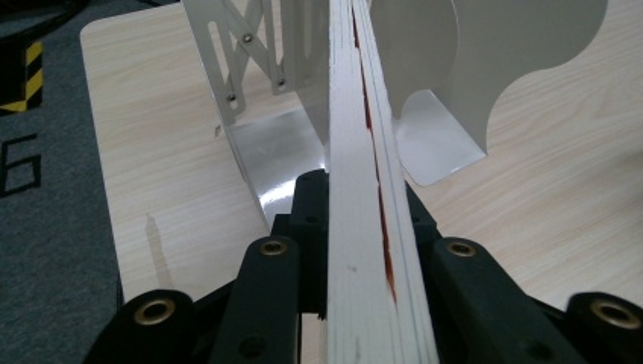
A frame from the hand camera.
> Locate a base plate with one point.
(281, 152)
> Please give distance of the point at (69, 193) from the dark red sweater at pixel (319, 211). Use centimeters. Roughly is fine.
Not in frame
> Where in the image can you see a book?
(364, 188)
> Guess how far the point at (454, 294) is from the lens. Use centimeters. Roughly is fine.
Approx. 6 cm
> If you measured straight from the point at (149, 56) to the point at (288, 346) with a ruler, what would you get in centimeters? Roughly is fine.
Approx. 41 cm
